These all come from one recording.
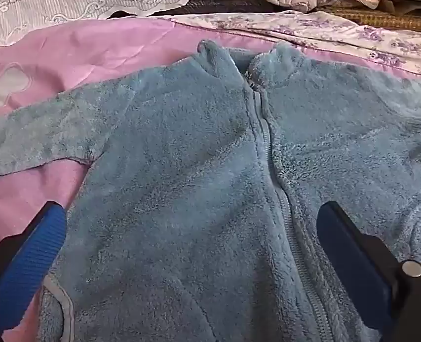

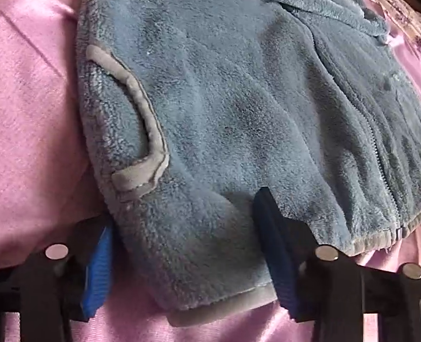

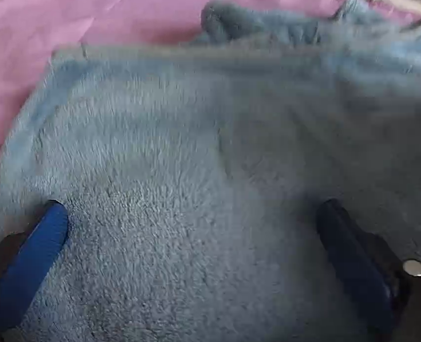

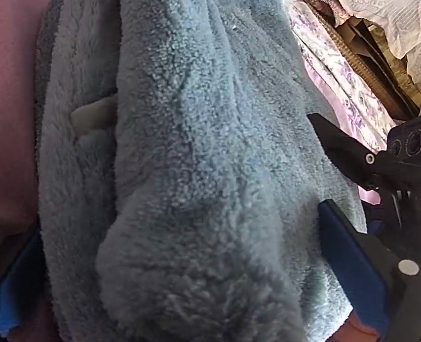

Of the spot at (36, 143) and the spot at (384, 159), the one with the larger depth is the spot at (384, 159).
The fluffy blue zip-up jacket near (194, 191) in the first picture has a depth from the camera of 0.24 meters.
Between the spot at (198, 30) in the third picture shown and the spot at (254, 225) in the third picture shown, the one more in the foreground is the spot at (254, 225) in the third picture shown.
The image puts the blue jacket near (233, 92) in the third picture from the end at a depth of 0.15 meters.
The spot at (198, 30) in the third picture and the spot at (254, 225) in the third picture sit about 0.18 meters from each other.
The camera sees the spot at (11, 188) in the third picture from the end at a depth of 0.09 meters.
